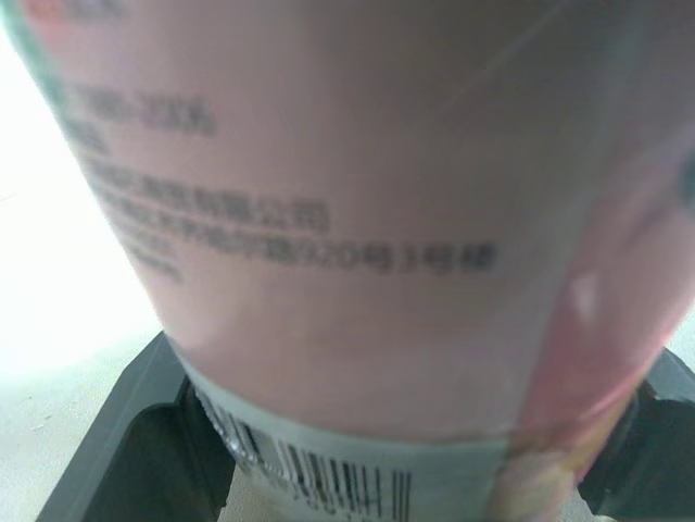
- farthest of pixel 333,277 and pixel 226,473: pixel 226,473
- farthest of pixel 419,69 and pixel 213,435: pixel 213,435
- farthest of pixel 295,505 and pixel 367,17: pixel 295,505
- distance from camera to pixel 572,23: 3.0 centimeters
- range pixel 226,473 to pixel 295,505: 1.4 centimeters
